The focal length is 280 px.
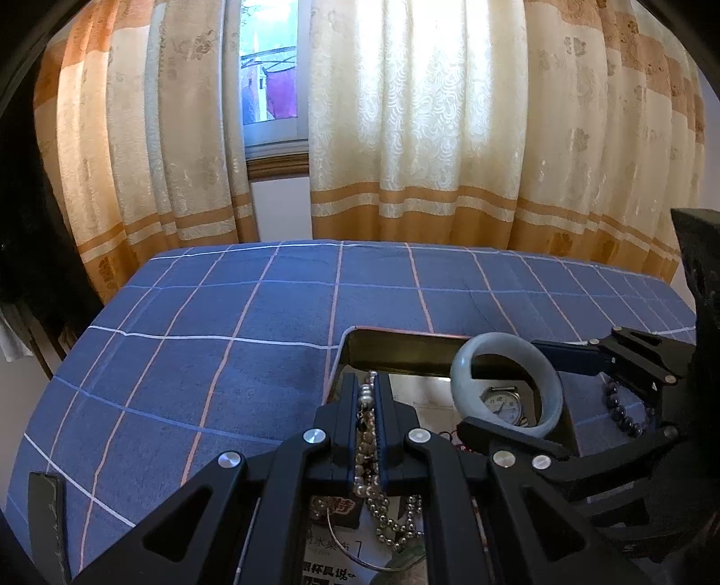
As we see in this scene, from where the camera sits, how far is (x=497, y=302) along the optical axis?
28.4cm

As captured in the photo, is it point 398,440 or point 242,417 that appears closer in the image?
point 398,440

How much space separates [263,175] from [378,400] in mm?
755

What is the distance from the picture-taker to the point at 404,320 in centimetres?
25.8

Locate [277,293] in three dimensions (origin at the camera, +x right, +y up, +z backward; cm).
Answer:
(-9.1, 1.8, -28.7)

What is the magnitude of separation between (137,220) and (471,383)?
91.5cm

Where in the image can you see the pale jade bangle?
(459, 378)

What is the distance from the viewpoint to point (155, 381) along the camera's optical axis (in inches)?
7.36

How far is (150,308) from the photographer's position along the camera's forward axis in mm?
267

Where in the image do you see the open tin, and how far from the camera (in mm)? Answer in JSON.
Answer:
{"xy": [405, 339], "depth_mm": 183}

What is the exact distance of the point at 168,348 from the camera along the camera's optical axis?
21.8 centimetres

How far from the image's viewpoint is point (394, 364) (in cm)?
20.1

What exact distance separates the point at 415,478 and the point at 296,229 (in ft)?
2.591

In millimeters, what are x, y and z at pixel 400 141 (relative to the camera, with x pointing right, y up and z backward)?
(82, 367, -517)

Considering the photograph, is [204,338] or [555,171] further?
[555,171]

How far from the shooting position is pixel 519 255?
37.3 cm

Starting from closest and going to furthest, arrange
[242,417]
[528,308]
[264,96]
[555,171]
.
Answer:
1. [242,417]
2. [528,308]
3. [555,171]
4. [264,96]

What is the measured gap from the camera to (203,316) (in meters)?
0.257

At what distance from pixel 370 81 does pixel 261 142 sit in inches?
14.56

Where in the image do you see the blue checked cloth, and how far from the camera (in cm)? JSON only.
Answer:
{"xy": [216, 324], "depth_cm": 24.6}

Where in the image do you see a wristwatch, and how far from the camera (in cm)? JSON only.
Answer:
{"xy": [502, 404], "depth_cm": 16.8}
